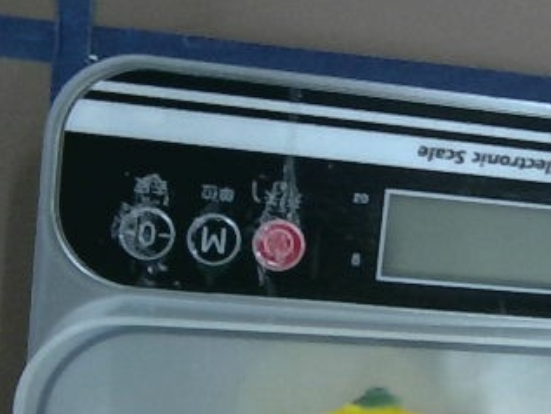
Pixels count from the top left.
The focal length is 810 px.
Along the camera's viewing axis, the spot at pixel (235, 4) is 20.3 centimeters out.
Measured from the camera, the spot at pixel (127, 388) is 17.2 centimeters away.
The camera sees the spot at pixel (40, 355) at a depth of 17.2 centimeters.
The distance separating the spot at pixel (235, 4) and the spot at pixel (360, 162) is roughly 5.2 centimeters.
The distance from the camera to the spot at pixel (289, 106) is 18.4 centimeters.
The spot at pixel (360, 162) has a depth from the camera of 18.5 centimeters.
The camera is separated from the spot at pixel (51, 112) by 18.3 centimeters.
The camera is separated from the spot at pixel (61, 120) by 18.3 centimeters.
